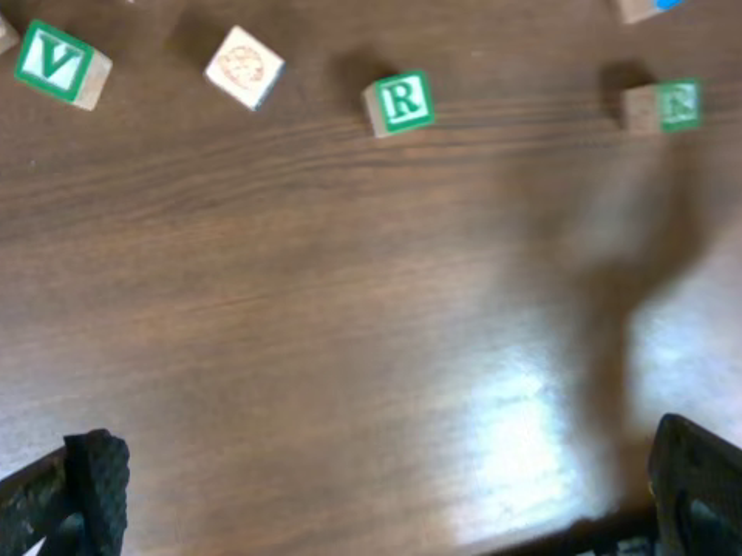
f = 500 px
The span of the plain-faced cube @ <243, 70> from edge to edge is 3.2 cm.
Measured from the camera, the plain-faced cube @ <243, 70> is 26.4 cm away.
Between the green-sided wooden block @ <61, 68> and the plain-faced cube @ <243, 70>, the distance is 8.9 cm.
